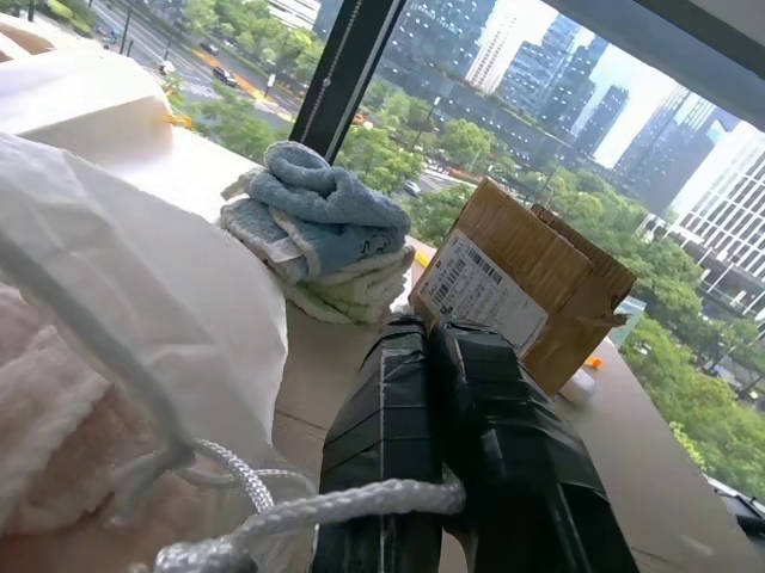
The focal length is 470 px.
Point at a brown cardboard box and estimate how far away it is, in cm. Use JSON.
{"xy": [510, 269], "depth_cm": 37.0}
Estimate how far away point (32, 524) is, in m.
0.146
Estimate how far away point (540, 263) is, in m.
0.349
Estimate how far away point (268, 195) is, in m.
0.367
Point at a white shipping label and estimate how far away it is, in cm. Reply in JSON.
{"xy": [466, 287], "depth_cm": 40.4}
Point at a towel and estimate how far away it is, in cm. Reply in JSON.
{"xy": [308, 217], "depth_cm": 35.9}
